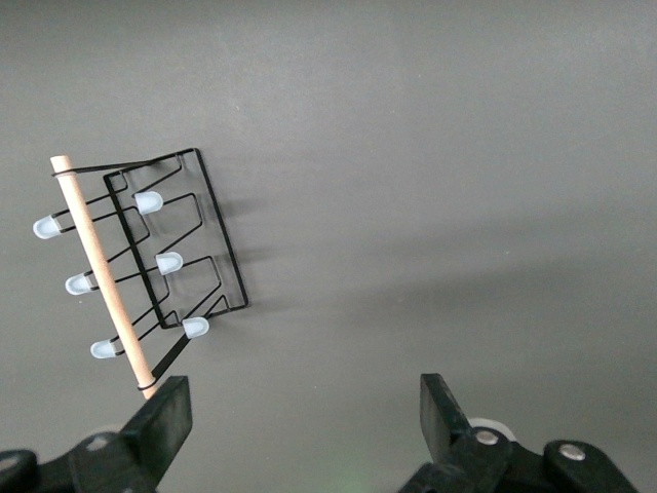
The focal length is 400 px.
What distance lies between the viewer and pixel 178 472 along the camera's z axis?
640 millimetres

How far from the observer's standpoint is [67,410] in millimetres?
617

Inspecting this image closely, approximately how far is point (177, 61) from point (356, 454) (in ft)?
2.016

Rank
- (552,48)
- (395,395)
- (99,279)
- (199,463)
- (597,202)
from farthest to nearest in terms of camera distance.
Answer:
(199,463) → (395,395) → (597,202) → (552,48) → (99,279)

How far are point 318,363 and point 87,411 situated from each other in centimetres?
37.5

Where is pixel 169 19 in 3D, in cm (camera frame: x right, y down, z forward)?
(-19.6, -28.1, 47.9)

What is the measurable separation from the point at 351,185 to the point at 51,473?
453 mm

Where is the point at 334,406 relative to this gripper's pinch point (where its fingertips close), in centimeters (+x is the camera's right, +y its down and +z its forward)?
(1.4, 17.3, 43.6)

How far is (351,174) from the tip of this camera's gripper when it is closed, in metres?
0.389

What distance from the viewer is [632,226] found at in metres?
0.523

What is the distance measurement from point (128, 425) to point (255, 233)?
0.434 metres

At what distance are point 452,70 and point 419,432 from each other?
515mm

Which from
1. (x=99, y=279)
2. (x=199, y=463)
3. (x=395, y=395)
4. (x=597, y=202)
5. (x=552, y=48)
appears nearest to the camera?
(x=99, y=279)

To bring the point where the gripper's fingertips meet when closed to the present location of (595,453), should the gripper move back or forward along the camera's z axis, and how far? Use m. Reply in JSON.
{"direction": "back", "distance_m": 0.068}

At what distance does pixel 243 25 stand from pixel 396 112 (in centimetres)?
21.4

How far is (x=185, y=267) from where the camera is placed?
0.555m

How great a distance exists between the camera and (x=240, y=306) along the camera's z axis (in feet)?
1.853

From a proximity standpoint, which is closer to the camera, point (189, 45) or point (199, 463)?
point (189, 45)

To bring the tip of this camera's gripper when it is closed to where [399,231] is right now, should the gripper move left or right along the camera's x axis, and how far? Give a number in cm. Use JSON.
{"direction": "right", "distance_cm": 10.1}

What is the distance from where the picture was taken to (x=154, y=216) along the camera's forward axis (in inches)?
21.23

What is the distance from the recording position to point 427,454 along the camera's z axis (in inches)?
24.25

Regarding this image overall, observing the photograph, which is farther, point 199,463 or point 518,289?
point 199,463

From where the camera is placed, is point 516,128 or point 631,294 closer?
point 516,128

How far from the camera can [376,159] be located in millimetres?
511

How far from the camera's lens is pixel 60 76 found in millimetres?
498

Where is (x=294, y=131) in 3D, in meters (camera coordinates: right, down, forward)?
(-0.048, -0.151, 0.506)

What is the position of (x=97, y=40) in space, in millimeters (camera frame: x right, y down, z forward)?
(-290, -260, 487)
